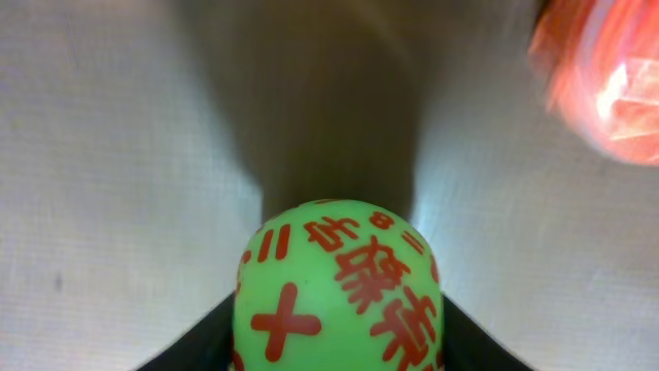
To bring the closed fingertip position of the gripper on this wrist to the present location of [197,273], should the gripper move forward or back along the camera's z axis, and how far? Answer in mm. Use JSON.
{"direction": "forward", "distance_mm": 33}

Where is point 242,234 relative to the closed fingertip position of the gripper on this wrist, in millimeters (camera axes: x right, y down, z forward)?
(-30, -17, 21)

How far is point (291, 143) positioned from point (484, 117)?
53 mm

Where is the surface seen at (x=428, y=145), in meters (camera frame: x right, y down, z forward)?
(0.028, -0.011, 0.095)

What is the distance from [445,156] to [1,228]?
5.93 inches

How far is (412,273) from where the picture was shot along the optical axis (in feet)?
0.232

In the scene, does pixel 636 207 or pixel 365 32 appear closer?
pixel 365 32

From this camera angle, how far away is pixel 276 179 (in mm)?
102

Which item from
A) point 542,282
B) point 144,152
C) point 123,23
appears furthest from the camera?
point 542,282

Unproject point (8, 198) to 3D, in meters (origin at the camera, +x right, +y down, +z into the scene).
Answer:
(-0.105, 0.004, 0.107)

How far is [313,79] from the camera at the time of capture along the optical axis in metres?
0.085

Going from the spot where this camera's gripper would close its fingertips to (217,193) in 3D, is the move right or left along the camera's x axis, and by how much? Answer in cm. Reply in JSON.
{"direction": "left", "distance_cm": 3.5}

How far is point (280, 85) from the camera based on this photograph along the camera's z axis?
8.5 cm

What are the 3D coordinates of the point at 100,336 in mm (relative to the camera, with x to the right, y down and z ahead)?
(-109, 71, 156)

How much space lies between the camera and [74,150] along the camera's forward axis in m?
0.097

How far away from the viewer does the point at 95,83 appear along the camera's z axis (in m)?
0.085

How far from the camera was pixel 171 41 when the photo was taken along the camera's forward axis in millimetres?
79

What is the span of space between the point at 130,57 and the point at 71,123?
0.029 meters

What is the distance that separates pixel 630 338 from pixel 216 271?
7.42 inches

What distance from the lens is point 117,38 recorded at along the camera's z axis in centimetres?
7.9

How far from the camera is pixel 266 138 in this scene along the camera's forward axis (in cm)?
9.4

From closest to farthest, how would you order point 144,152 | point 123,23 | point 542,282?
point 123,23
point 144,152
point 542,282

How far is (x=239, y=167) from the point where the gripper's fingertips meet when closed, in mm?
48

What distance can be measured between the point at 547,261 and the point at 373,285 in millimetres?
93

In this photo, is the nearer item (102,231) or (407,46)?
(407,46)

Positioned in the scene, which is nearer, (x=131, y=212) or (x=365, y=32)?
(x=365, y=32)

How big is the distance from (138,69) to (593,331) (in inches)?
8.07
